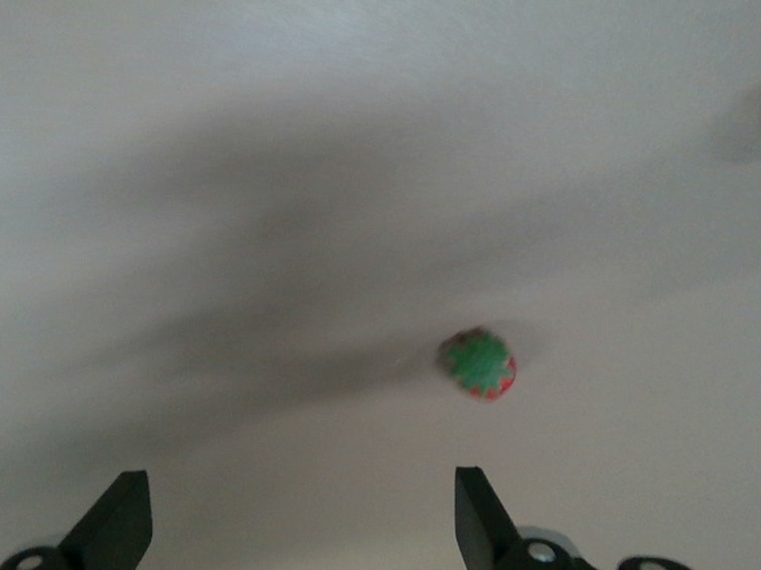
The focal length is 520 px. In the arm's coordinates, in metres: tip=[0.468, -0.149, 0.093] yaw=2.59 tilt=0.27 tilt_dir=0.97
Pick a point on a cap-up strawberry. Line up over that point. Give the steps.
Cap-up strawberry: pixel (479, 365)
Going straight down, the gripper lands at: (315, 335)
Offset right in the picture ≈ 0.081 m
Offset up in the picture ≈ -0.013 m
Picture right, in the arm's axes = (cos(yaw), sin(yaw)) = (cos(2.59), sin(2.59)) = (-0.852, 0.524)
Picture up, in the arm's axes = (-sin(yaw), cos(yaw)) = (-0.524, -0.852)
Move = offset right · picture right + offset up · picture up = 0.081 · (-0.852, 0.524) + (-0.013) · (-0.524, -0.852) = (-0.062, 0.054) m
Goal = tip + move = (0.468, -0.149) + (-0.062, 0.054) = (0.406, -0.095) m
Distance to move = √((-0.062)² + 0.054²) = 0.082 m
Lined up before moving (within 0.02 m)? 0.082 ≥ 0.02, so no
